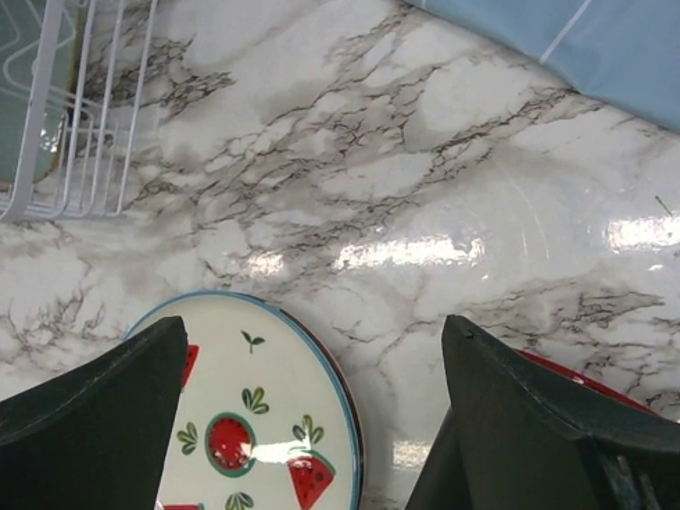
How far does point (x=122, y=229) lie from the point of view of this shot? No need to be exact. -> about 17 in
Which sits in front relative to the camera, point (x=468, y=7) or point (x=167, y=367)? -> point (x=167, y=367)
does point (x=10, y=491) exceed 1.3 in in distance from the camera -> yes
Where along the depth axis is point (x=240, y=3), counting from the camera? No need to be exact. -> about 16 in
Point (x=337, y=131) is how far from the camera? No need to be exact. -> about 14 in
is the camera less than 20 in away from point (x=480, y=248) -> yes
